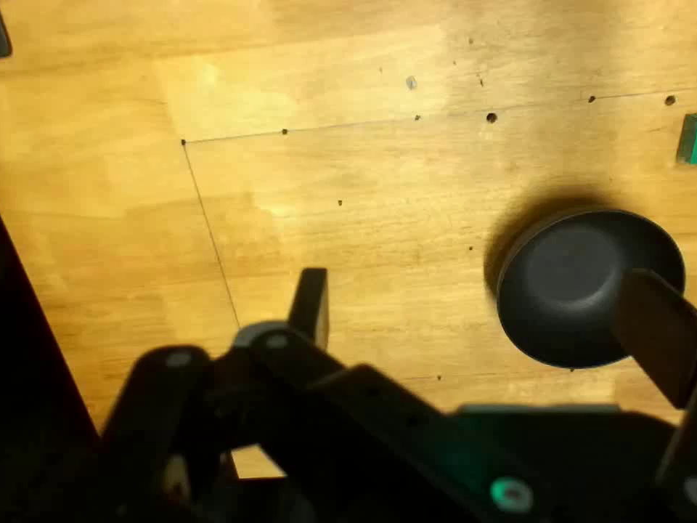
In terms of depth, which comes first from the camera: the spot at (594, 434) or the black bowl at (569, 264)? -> It looks like the spot at (594, 434) is nearer.
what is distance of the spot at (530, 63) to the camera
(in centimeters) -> The camera is 46.6 centimeters from the spot at (530, 63).
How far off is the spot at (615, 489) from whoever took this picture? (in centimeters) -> Estimated at 7.7 centimeters.
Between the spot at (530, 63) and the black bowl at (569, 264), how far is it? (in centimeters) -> Somewhere around 19.3 centimeters.
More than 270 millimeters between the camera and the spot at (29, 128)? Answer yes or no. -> Yes
